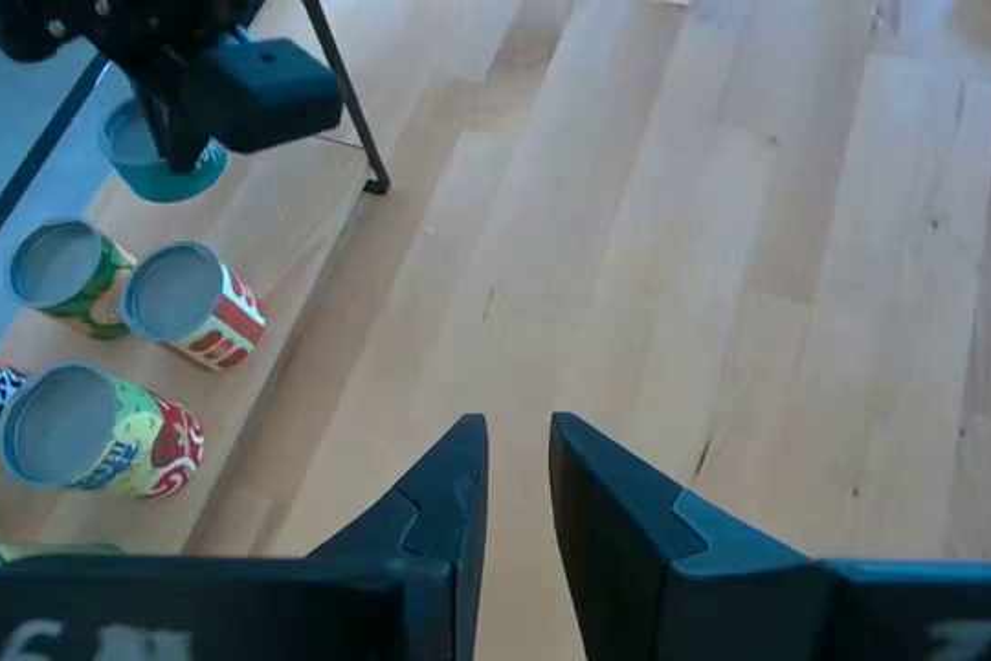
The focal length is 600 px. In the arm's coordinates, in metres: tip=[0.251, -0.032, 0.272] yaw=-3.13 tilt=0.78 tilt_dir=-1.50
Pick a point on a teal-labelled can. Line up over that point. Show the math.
Teal-labelled can: pixel (166, 186)
Spot straight below the gripper: (502, 558)
Offset right in the picture ≈ -0.197 m
Offset up in the picture ≈ 0.200 m
Picture right, in the arm's axes = (cos(yaw), sin(yaw)) = (cos(-3.13), sin(-3.13)) = (-1.000, -0.012)
Picture up, in the arm's axes = (-sin(yaw), cos(yaw)) = (0.012, -1.000)
Move = offset right × picture right + offset up × picture up = -0.197 × (-1.000, -0.012) + 0.200 × (0.012, -1.000) = (0.199, -0.198) m
New position = tip + move = (0.251, -0.032) + (0.199, -0.198) = (0.450, -0.230) m
Length of the move = √(0.199² + (-0.198)²) = 0.281 m
Lined up before moving (within 0.02 m)? 0.281 ≥ 0.02, so no
